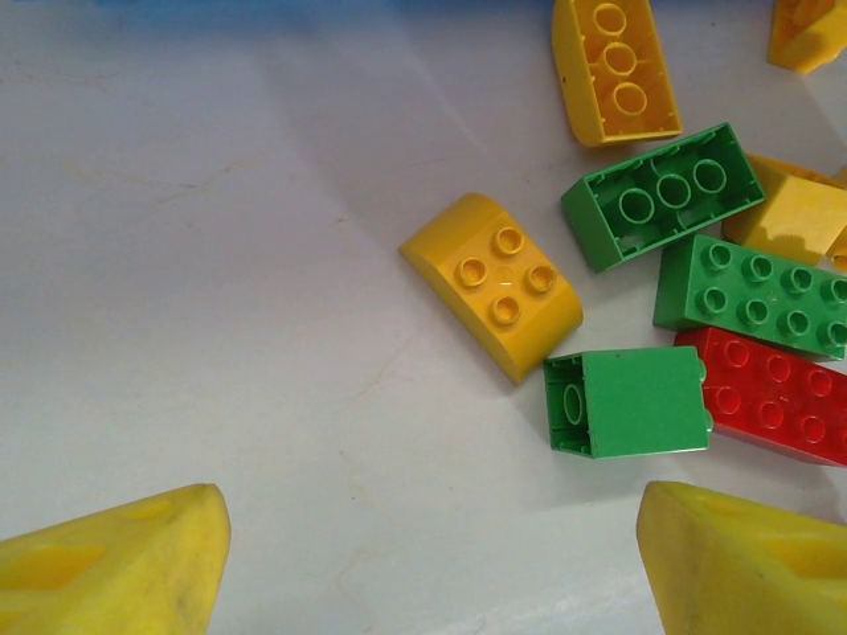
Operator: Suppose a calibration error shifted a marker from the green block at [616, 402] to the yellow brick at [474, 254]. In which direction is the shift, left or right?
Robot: Left
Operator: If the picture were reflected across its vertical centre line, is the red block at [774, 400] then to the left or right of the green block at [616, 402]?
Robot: Left
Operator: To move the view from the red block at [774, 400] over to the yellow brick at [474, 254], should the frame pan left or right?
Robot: Left
